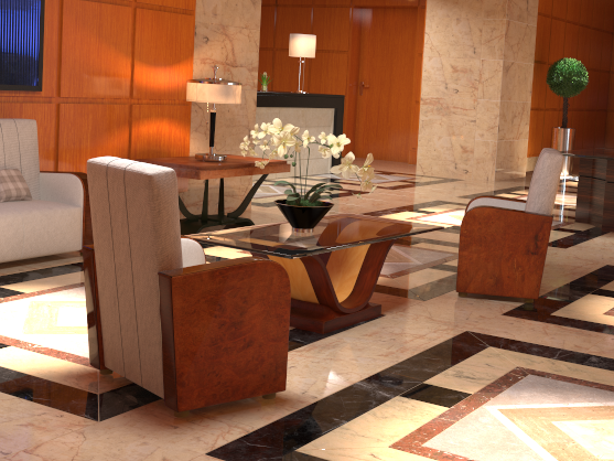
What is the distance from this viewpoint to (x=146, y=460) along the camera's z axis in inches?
134

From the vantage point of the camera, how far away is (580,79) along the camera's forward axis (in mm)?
15767

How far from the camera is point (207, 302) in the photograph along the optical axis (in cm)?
377

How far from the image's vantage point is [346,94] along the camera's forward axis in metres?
17.1

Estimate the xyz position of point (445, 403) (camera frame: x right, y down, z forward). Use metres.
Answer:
(0.59, 0.73, 4.16)

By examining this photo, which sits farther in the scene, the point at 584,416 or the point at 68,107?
the point at 68,107

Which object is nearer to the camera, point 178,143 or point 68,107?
point 68,107

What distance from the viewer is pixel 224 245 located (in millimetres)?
4880

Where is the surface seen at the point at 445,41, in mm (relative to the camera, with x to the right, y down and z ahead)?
(2100, -2858, 14566)

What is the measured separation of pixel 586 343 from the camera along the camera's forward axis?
17.2 ft

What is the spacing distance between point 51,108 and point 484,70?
8.37 metres

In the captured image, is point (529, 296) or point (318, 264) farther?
point (529, 296)

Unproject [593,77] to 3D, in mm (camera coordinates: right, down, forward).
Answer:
(5698, -3030, 19079)

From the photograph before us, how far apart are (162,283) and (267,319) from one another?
1.59 ft

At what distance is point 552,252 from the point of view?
324 inches

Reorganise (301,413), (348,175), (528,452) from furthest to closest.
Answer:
(348,175) > (301,413) > (528,452)

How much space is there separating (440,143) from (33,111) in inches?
336

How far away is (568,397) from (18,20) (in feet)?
15.6

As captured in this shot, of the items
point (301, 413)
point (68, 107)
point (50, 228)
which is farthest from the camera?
point (68, 107)

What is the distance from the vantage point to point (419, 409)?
4.06m

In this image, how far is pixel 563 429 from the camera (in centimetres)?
390

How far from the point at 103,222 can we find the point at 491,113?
36.1ft

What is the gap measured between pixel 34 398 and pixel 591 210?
7379mm
